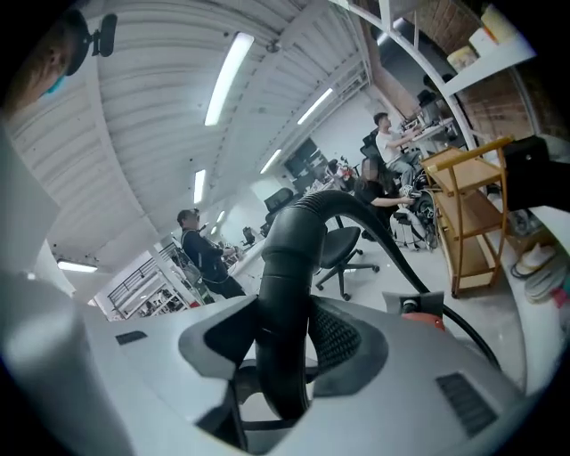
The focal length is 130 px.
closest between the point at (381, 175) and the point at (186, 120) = the point at (381, 175)
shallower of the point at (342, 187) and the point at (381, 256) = the point at (381, 256)
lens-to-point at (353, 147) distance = 3.65 meters
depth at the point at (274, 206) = 1.41 meters
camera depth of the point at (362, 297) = 0.96 meters
